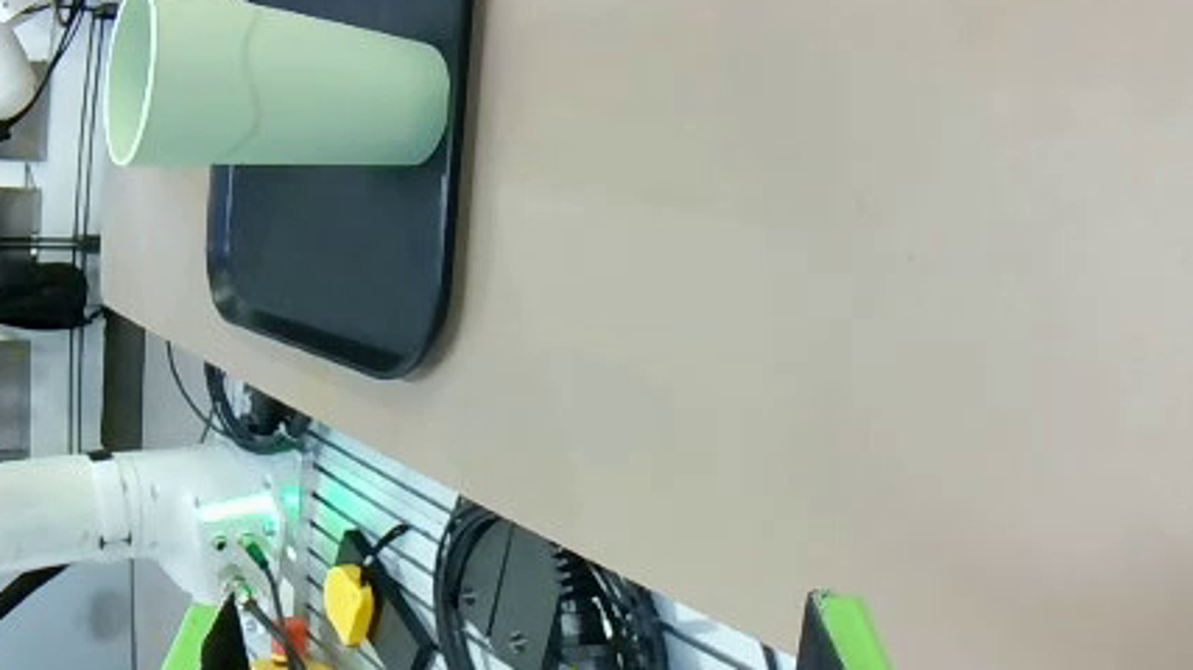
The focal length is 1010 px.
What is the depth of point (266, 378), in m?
0.70
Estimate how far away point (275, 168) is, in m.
0.68
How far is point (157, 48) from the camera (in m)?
0.40
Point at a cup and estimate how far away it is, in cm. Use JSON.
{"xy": [219, 79], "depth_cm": 42.1}
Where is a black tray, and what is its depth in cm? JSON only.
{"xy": [331, 255], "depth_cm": 61.4}
